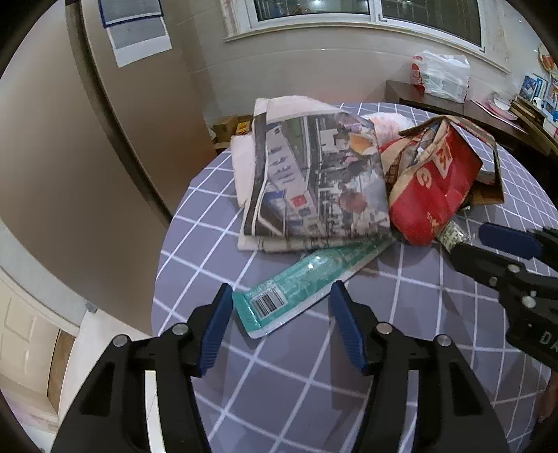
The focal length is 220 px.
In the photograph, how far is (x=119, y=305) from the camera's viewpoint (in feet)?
1.839

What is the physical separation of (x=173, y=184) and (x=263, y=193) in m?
0.766

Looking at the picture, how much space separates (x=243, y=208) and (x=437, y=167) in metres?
0.165

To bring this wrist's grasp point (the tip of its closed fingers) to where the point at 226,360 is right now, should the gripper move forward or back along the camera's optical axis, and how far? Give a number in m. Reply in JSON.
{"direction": "back", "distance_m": 0.024}

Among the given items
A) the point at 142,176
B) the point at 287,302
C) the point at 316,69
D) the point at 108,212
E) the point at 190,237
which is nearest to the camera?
the point at 287,302

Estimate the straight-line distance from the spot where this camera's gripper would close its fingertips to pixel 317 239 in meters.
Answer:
0.039

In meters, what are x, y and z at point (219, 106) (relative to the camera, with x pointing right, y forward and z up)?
(-0.399, 1.180, 0.824)

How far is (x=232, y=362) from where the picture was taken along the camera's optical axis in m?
0.106

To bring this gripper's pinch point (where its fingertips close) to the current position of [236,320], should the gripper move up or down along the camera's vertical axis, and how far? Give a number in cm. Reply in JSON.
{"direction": "down", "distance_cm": 1.9}

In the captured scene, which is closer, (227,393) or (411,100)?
(227,393)

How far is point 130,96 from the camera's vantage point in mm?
464

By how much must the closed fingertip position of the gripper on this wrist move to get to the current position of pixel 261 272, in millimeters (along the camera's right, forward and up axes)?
(-13, 12, 8)

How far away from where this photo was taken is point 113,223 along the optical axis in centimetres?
53.0

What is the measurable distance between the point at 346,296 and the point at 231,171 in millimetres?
183

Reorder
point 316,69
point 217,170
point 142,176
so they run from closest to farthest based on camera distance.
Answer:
point 217,170
point 142,176
point 316,69

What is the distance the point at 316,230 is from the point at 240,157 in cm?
9.7

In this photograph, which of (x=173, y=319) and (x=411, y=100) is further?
(x=411, y=100)

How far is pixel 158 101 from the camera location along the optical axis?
1.941 ft

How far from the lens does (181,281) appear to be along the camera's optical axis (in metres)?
0.146

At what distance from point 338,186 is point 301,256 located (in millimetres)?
53

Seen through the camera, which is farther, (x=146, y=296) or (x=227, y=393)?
(x=146, y=296)

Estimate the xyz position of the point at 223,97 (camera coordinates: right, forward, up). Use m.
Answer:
(-0.366, 1.128, 0.858)

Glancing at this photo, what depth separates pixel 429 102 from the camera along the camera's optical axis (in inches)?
20.95

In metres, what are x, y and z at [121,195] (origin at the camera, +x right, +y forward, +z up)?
(-0.515, 0.544, 0.121)

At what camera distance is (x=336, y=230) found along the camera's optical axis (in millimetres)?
124

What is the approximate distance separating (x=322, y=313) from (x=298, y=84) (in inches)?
47.64

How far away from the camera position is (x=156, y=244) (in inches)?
28.80
